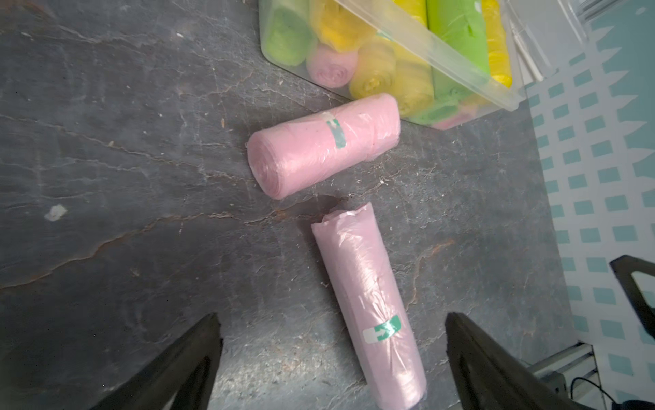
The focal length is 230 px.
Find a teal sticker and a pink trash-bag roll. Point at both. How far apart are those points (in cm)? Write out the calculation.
Teal sticker: pixel (376, 333), depth ≈ 16.0 cm
Pink trash-bag roll: pixel (349, 238), depth ≈ 16.3 cm
Difference across the image ≈ 6.5 cm
Depth difference = 16.3 − 16.0 = 0.3 cm
Distance = √(difference across the image² + depth difference²) = √(6.5² + 0.3²) = 6.5 cm
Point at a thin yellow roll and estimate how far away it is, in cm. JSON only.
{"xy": [496, 44], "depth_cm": 24.2}
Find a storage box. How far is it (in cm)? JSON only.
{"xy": [362, 47], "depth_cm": 17.5}
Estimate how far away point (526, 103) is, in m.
0.582
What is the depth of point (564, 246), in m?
0.549
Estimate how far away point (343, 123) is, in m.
0.166
